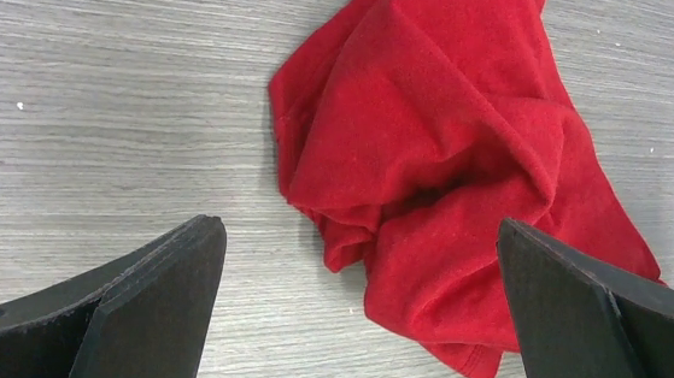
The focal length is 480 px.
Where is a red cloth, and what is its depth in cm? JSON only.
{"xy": [427, 123], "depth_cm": 24.3}
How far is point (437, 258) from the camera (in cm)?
24.4
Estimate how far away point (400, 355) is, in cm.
30.6
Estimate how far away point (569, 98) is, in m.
0.345
